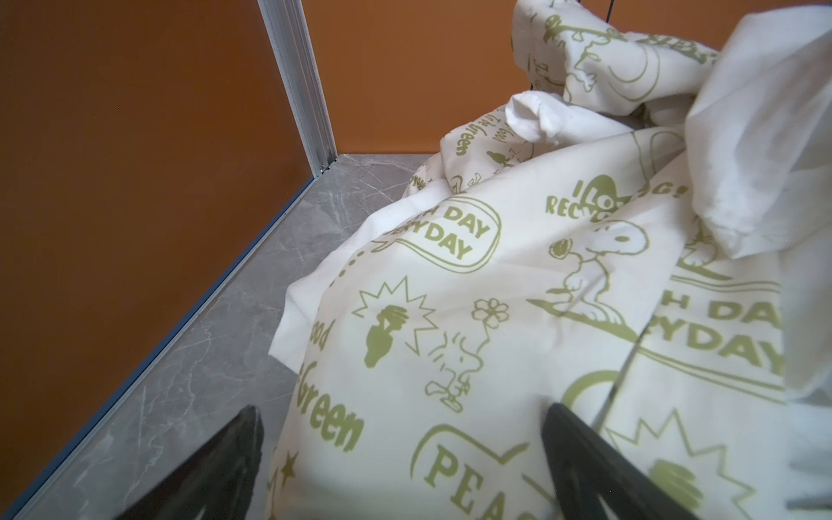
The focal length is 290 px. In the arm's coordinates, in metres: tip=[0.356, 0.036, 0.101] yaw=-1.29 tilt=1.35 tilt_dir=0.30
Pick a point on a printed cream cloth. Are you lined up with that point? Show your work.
Printed cream cloth: pixel (544, 280)
Where the gripper would land if it went straight down: (405, 423)
Gap right in the image ~ 0.055 m
Gap up in the image ~ 0.038 m
Image right, in the arm's axes = (cos(yaw), sin(yaw)) = (cos(-1.29), sin(-1.29)) = (0.277, -0.961)
Image up, in the arm's axes = (-sin(yaw), cos(yaw)) = (0.961, 0.277)
Move = gap right * image right + gap up * image up = 0.055 * (0.277, -0.961) + 0.038 * (0.961, 0.277) = (0.052, -0.042) m
New position = tip + move = (0.356, 0.036) + (0.052, -0.042) = (0.408, -0.006) m
Distance to move = sqrt(0.052**2 + (-0.042)**2) = 0.067 m
Lined up (within 0.02 m)? 0.067 >= 0.02, so no
